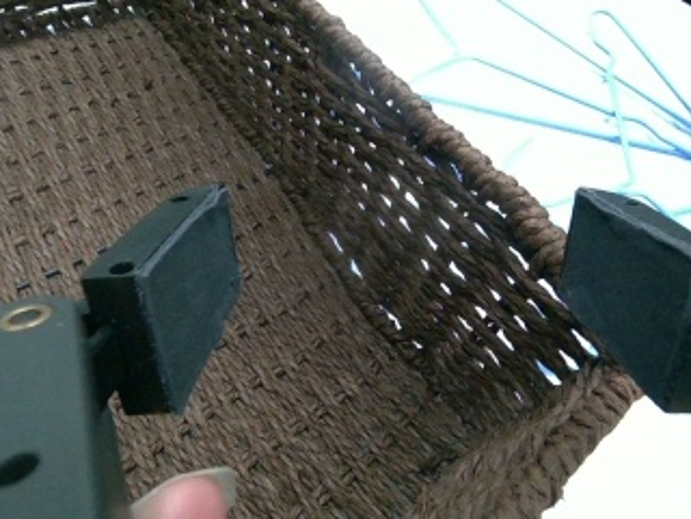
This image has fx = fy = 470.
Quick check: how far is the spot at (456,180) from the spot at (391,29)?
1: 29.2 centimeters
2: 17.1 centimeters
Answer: 1: 29.2 centimeters
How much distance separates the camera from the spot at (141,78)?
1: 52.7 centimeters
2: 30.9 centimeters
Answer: 2: 30.9 centimeters
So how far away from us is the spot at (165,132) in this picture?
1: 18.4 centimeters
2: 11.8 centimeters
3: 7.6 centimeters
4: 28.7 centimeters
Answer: 4: 28.7 centimeters
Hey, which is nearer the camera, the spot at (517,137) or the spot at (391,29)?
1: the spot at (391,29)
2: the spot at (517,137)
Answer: 2: the spot at (517,137)
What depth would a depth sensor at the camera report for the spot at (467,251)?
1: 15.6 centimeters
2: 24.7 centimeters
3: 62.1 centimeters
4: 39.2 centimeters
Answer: 1: 15.6 centimeters
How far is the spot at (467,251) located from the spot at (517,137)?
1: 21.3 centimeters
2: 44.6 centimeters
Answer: 1: 21.3 centimeters
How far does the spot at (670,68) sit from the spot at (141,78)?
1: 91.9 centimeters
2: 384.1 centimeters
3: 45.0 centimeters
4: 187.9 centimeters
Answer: 3: 45.0 centimeters
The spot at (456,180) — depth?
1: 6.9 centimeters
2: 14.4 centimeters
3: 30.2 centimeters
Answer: 2: 14.4 centimeters
